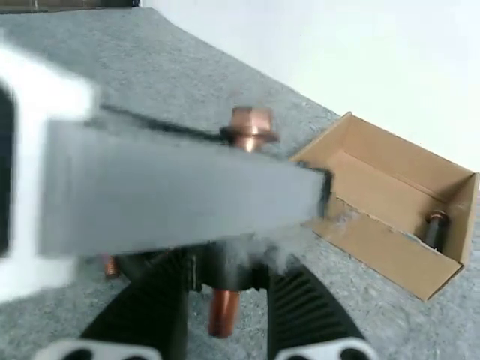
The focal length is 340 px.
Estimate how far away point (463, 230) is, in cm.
27.3
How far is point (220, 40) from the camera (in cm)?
59.1
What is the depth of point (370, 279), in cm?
27.4
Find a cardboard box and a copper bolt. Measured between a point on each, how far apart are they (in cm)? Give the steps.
Cardboard box: at (388, 181), depth ~ 37.9 cm
Copper bolt: at (223, 307), depth ~ 11.1 cm
Gap in the image plane ~ 17.0 cm
Depth gap = 37.9 - 11.1 = 26.8 cm
Total distance = sqrt(gap in the image plane**2 + depth gap**2) = sqrt(17.0**2 + 26.8**2) = 31.7 cm
